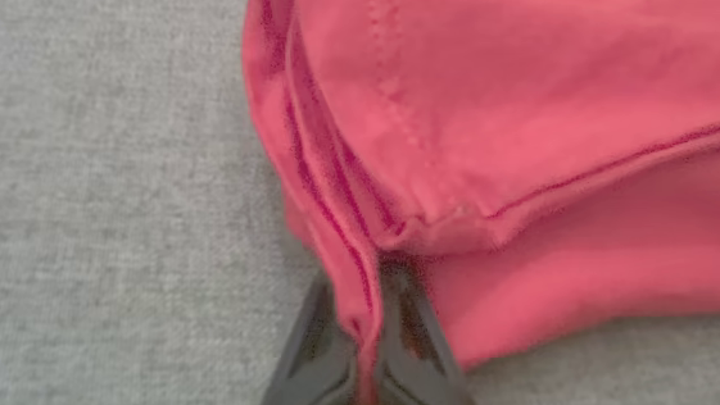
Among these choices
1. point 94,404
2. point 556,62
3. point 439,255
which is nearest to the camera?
point 94,404

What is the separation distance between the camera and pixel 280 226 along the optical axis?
0.366 ft

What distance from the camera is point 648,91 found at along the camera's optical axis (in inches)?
5.20

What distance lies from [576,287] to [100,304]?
0.08 metres

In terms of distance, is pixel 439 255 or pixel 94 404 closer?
pixel 94 404

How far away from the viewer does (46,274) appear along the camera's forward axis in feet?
0.32

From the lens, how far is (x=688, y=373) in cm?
10.9

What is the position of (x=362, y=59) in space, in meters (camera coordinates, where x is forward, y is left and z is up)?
(0.113, -0.001, 0.025)

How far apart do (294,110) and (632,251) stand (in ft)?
0.22

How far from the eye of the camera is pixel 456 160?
0.375 ft

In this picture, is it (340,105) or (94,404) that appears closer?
(94,404)

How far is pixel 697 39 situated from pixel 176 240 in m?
0.12

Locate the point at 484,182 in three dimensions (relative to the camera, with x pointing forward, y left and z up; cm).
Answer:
(11.2, -2.2, 0.3)

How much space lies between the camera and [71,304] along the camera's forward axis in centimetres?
9.4

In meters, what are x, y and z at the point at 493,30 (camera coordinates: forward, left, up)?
(0.123, -0.026, 0.033)

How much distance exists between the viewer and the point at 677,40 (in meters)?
0.14

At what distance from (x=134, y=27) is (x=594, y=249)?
4.23 inches

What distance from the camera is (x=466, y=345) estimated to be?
9.9cm

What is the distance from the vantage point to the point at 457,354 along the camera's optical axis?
9.9 cm

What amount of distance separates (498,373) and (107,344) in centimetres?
6.2

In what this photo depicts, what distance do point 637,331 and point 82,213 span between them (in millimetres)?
100

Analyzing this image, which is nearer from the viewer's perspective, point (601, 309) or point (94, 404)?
point (94, 404)

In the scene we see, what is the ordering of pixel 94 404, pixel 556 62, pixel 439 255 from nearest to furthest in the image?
pixel 94 404 < pixel 439 255 < pixel 556 62
